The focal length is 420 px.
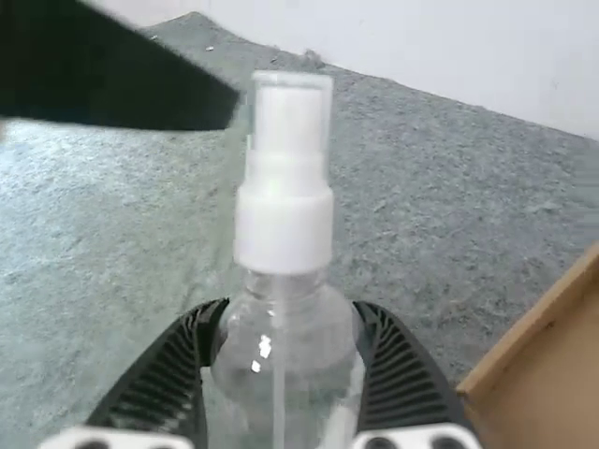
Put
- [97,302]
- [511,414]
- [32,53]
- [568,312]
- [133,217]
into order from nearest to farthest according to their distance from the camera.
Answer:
[32,53] < [511,414] < [568,312] < [97,302] < [133,217]

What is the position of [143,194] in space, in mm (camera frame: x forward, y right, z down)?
(358, -139, -26)

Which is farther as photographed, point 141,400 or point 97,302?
point 97,302

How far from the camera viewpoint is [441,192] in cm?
33.9

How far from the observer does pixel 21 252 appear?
0.319 meters

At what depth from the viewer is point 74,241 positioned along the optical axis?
12.73 inches

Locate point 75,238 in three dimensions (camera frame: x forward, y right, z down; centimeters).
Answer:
(32.6, -17.9, 1.0)

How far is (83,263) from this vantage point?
1.006ft

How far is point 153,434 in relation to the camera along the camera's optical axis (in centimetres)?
7.3

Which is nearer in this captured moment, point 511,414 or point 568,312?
point 511,414

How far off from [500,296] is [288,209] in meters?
0.224

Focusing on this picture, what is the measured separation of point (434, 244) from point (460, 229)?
25mm

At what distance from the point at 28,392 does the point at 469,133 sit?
0.393 meters

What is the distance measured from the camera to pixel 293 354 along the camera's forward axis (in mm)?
96

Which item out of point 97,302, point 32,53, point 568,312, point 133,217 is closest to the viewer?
point 32,53

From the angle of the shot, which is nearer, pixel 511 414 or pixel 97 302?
pixel 511 414

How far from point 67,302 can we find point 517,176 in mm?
352

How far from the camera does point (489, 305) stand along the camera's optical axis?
0.859 feet

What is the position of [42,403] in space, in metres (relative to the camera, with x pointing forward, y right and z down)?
(0.235, -0.148, 0.100)

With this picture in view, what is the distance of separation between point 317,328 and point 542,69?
382mm

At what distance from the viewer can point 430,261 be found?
11.38 inches

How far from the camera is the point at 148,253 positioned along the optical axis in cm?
30.8

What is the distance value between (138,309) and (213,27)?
0.476 m
